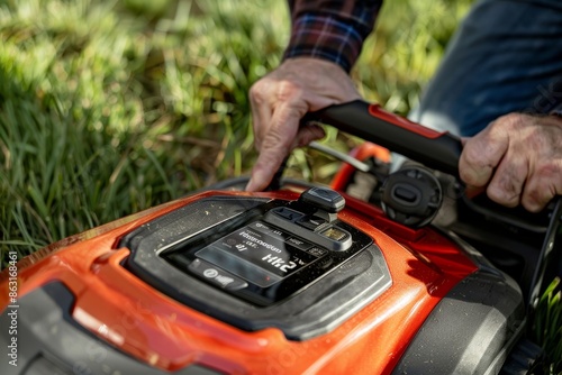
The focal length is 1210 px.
Camera-to-pixel (x=469, y=212) range?
Options: 2.10m | 0.69m | 1.21m | 3.65m
1.21m
Camera-to-black control panel seen at (x=262, y=262) range?
Options: 0.15m | 0.94m | 0.27m | 0.51m
0.94m
Camera-to-display screen range?
Options: 0.95m | 2.09m | 4.60m
0.95m
Camera-to-black handle grip range?
Options: 0.14m | 0.56m | 1.14m | 0.28m
1.14m
Camera-to-pixel (x=178, y=277) range?
Options: 0.91m | 0.56m
0.91m
Camera-to-pixel (x=160, y=258) range?
Options: 0.93m | 1.81m
0.93m
How far are the black control panel seen at (x=262, y=262) and the black handle grip seen at (x=393, y=134) from each other?
Options: 0.26m | 2.69m | 1.23m | 0.56m
0.26m
I want to know how far pixel (x=323, y=7) is from the camera.
Options: 0.39m | 1.30m | 2.35m | 0.71m
1.30m
